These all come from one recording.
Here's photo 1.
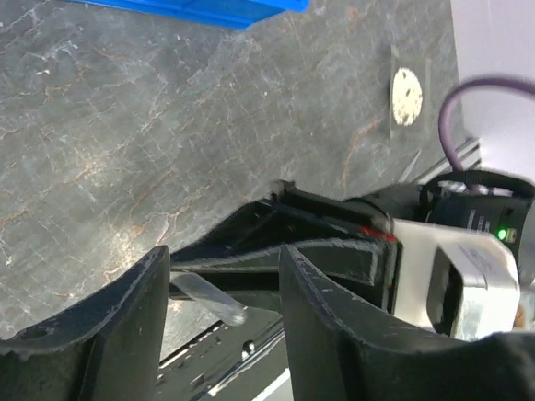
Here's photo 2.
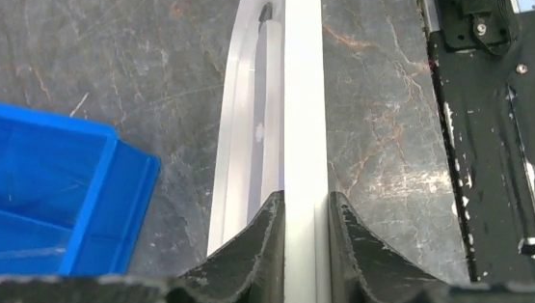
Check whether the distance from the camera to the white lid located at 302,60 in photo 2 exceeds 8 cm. yes
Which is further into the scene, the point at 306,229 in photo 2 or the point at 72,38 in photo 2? My answer is the point at 72,38 in photo 2.
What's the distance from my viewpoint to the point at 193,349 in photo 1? The depth is 41.3 cm.
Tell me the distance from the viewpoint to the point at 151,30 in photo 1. 35.0 cm.
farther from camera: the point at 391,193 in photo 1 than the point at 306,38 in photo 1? no
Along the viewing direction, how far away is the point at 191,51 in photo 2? Somewhere near 46.8 cm.
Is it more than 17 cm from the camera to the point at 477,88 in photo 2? yes
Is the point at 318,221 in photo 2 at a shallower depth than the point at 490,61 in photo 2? yes
